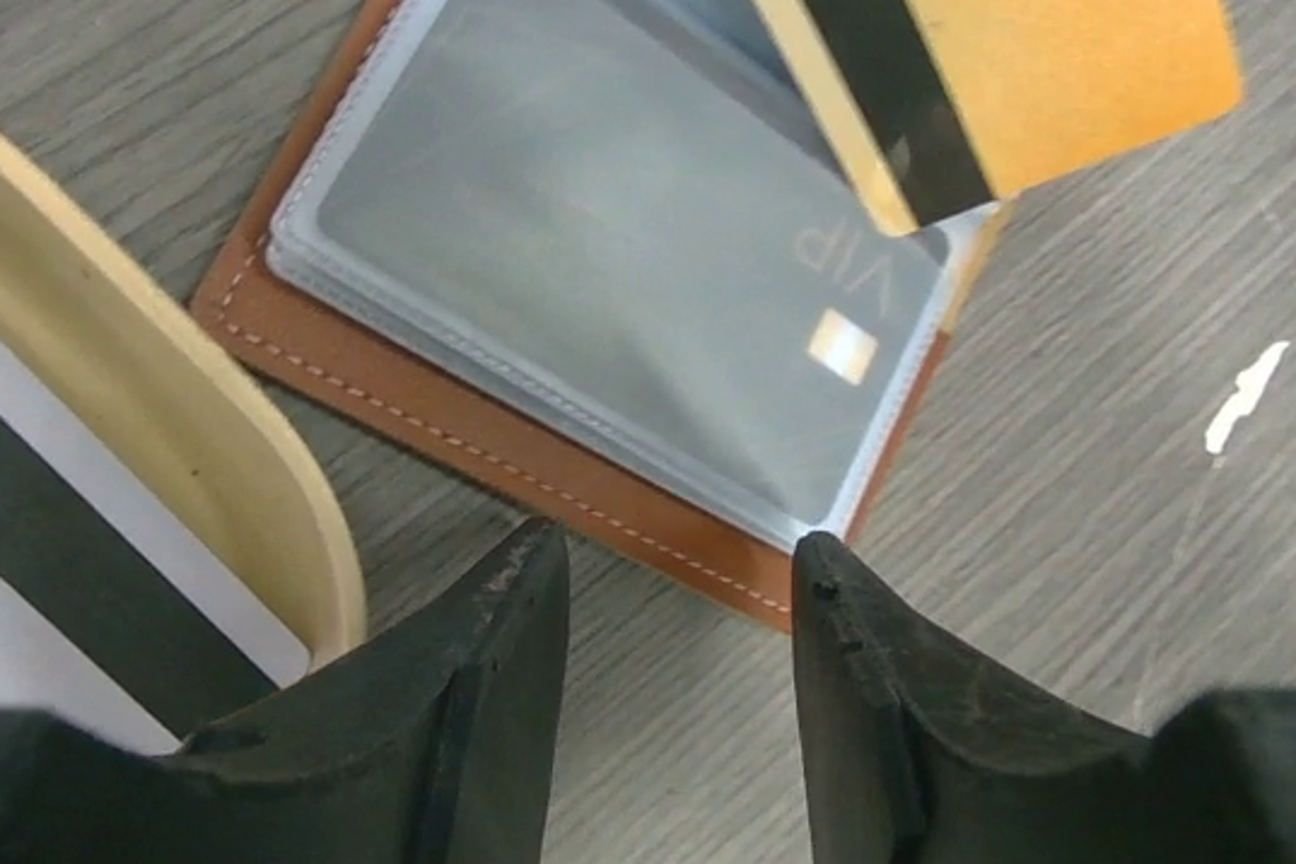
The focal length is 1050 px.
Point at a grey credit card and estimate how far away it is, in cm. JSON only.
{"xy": [575, 213], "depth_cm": 14.5}
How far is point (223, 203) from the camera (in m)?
0.139
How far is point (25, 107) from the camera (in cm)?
13.1
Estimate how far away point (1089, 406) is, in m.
0.193
